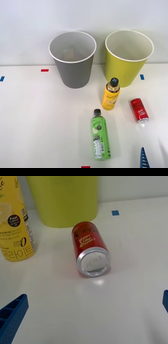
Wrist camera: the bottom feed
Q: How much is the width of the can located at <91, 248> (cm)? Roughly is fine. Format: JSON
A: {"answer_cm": 5}
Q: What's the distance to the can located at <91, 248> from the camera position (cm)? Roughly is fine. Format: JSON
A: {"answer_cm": 27}
